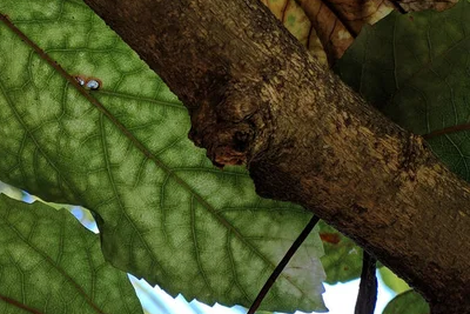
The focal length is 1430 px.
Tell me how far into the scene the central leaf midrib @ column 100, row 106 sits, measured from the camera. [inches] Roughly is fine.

14 inches

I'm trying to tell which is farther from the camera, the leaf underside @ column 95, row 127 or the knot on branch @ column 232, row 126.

the leaf underside

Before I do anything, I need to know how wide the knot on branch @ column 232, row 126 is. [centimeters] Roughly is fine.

2 centimeters

